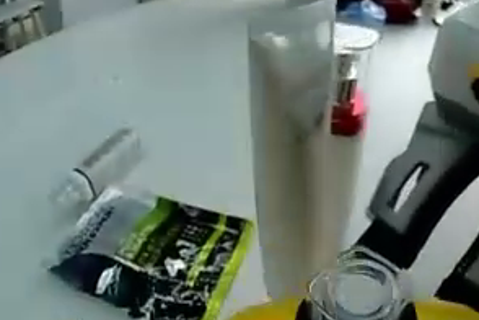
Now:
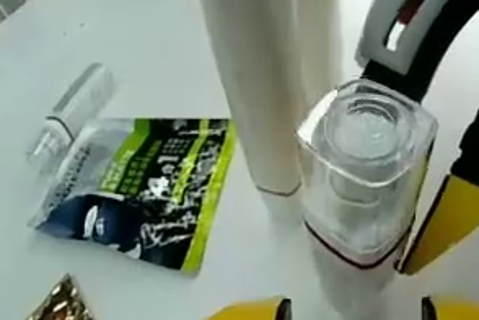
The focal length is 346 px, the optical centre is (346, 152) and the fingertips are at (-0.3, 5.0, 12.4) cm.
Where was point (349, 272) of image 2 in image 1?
out of view
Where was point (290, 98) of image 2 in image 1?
[311, 231]
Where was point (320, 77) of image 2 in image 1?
[338, 209]
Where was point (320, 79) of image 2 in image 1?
[338, 210]
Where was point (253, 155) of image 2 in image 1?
[271, 272]
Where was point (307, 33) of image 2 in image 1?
[333, 173]
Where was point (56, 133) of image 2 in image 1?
[79, 186]
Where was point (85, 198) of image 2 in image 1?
[101, 257]
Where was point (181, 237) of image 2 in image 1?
[189, 319]
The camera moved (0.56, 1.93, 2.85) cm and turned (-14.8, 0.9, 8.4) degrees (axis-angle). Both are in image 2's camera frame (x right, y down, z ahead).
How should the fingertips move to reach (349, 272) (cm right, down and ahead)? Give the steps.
In image 1: out of view, so can't triangulate
Estimated depth: about 10.8 cm
Right of the camera: about 0.1 cm
Down from the camera: about 3.9 cm
From the fingertips = (right, down, depth) - fingertips = (0.1, 3.9, 10.8) - (-0.3, 5.0, 12.4) = (0.4, -1.1, -1.6) cm
If I closed now, would that point be between the fingertips? maybe
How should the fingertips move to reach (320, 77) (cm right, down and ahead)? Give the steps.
In image 1: (338, 209)
Lens distortion: small
Corrected for the turn = (338, 209) rotated by (14.8, -0.9, -8.4) degrees = (334, 120)
Shift in y = 120 - 77 = 43 px
Pixels from centre = 120 - 152 = -32 px
Depth = (focal length * move down - pixels from centre * move ahead) / shift = (346 * 1.93 - (-32) * 2.85) / 43 = (667.78 - (-91.2)) / 43 = 758.98 / 43 = 17.7 cm
Right of the camera = (x - centre x) * depth / focal length = (320 - 346) * 17.7 / 346 = -1.3 cm
Down from the camera = (y - centre y) * depth / focal length = (77 - 152) * 17.7 / 346 = -3.8 cm
From the fingertips = (right, down, depth) - fingertips = (-1.3, -3.8, 17.7) - (-0.3, 5.0, 12.4) = (-1.0, -8.8, 5.3) cm
If I closed now, would that point be between the fingertips? no
